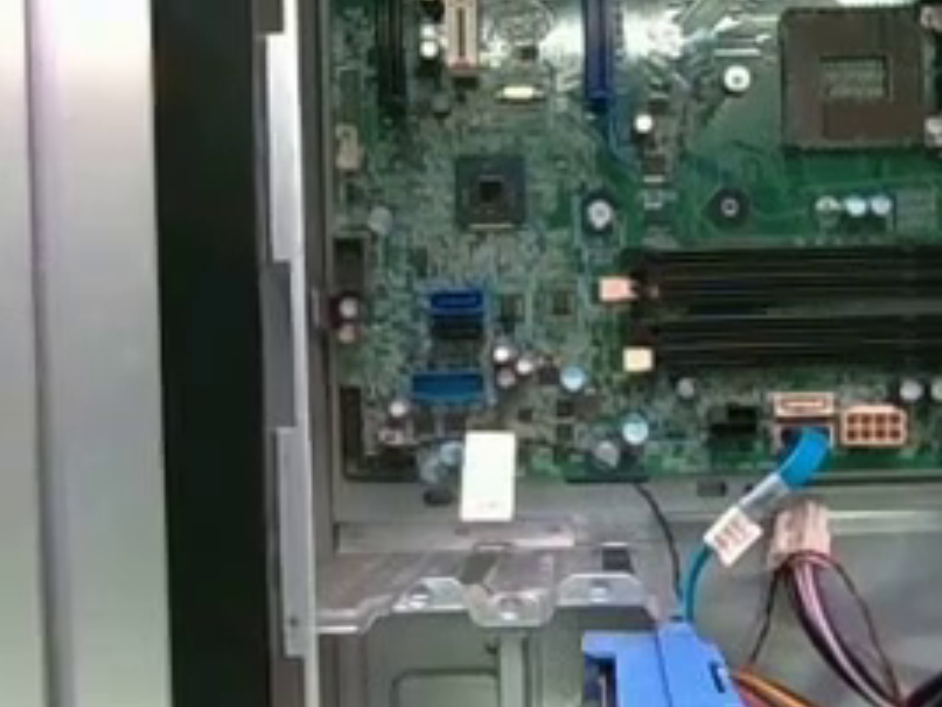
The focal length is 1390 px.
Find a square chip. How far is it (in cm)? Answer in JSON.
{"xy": [852, 61], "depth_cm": 41.6}
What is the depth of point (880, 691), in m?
0.397
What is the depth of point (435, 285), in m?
0.417
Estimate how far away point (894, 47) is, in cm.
41.5
